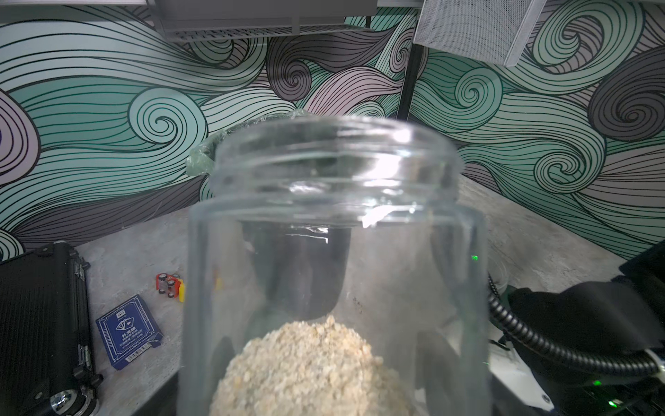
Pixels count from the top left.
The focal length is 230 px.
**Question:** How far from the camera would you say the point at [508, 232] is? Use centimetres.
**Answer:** 53.8 centimetres

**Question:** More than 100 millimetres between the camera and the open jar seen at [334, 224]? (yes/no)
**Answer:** No

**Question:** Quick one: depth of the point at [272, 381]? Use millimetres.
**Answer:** 43 millimetres

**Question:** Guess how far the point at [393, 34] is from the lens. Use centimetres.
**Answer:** 69.9 centimetres

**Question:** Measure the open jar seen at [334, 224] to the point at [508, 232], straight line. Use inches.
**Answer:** 25.1 inches

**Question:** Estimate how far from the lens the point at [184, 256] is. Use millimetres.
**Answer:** 471 millimetres

